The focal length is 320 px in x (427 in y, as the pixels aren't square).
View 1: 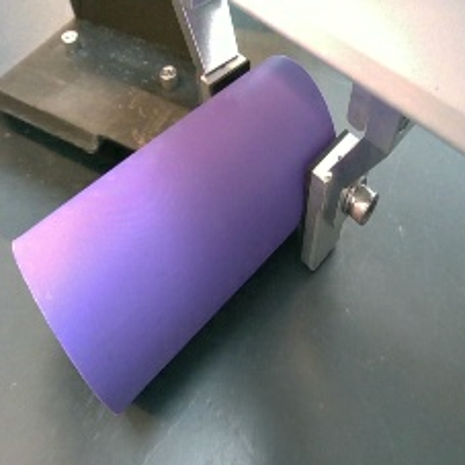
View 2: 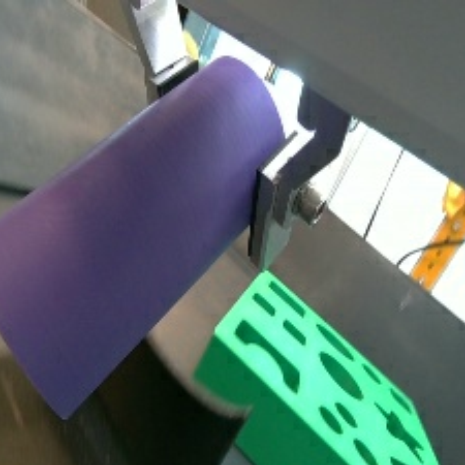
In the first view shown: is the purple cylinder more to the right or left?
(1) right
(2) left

2

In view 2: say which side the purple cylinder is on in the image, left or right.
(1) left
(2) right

1

